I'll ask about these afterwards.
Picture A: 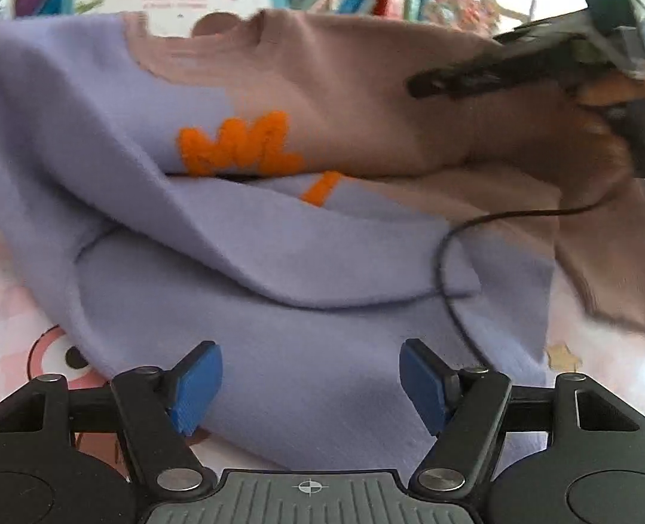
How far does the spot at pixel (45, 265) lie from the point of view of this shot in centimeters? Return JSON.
{"answer_cm": 19.9}
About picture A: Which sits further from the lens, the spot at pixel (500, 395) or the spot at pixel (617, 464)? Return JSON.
{"answer": "spot at pixel (500, 395)"}
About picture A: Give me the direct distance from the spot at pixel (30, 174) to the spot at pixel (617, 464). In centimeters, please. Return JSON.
{"answer_cm": 26.5}
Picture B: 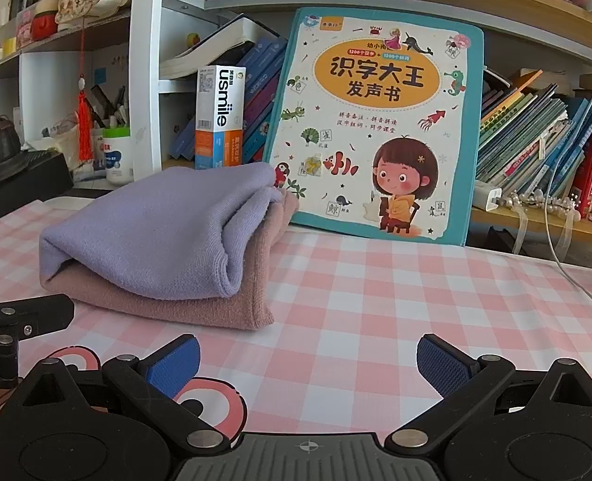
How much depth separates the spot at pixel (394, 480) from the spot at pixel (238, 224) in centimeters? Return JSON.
{"answer_cm": 20.8}
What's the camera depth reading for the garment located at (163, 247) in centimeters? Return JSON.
{"answer_cm": 23.7}
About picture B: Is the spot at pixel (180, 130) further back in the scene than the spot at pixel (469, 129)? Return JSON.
{"answer": true}
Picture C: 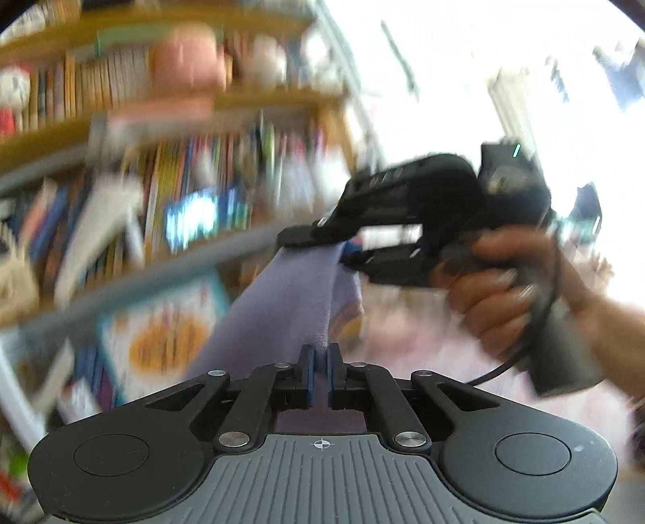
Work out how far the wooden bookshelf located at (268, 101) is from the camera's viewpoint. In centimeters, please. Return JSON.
{"answer_cm": 61.3}
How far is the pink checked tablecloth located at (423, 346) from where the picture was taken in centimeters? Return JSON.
{"answer_cm": 54.3}
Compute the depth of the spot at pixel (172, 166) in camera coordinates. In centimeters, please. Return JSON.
{"answer_cm": 51.4}
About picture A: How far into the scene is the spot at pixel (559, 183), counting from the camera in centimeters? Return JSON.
{"answer_cm": 30.0}
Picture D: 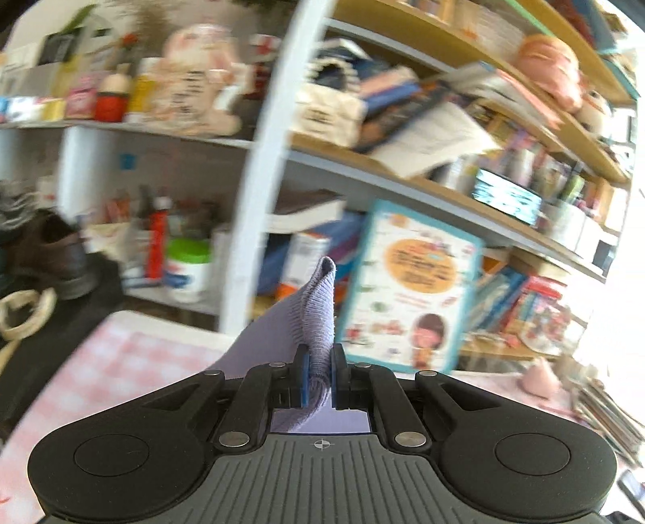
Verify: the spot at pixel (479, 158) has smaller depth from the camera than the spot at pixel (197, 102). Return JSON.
{"answer": false}
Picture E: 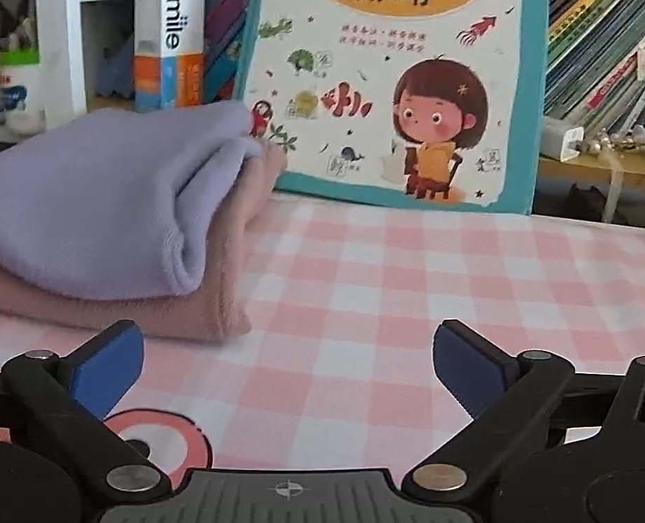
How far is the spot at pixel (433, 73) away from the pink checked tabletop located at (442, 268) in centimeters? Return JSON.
{"answer_cm": 15.4}
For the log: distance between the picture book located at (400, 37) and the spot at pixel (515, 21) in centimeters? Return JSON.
{"answer_cm": 9.3}
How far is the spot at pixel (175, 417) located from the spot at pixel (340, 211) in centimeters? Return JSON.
{"answer_cm": 22.0}
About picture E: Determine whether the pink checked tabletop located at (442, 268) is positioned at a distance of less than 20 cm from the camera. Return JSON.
{"answer": false}
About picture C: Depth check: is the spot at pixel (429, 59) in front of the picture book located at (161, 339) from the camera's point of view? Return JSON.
{"answer": false}
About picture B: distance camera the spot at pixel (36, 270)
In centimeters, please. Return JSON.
{"answer_cm": 27.9}
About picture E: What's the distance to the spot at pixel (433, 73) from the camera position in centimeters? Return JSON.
{"answer_cm": 36.9}
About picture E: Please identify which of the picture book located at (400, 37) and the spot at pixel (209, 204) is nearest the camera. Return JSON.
{"answer": "spot at pixel (209, 204)"}
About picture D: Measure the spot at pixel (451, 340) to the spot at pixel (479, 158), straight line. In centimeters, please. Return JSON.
{"answer_cm": 36.8}
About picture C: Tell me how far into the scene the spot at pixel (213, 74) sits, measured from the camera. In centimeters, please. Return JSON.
{"answer_cm": 46.4}
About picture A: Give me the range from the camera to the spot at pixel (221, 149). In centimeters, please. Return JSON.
{"answer_cm": 25.9}
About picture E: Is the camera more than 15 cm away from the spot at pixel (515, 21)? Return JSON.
{"answer": true}
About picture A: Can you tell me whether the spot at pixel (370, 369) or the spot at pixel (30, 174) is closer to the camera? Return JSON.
{"answer": "spot at pixel (370, 369)"}
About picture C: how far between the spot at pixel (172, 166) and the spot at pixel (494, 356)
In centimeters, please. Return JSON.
{"answer_cm": 60.2}
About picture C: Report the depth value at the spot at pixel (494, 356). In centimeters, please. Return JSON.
{"answer_cm": 15.1}
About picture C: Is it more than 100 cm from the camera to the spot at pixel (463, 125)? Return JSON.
{"answer": true}
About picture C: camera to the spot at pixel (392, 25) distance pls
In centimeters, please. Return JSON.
{"answer_cm": 159.0}
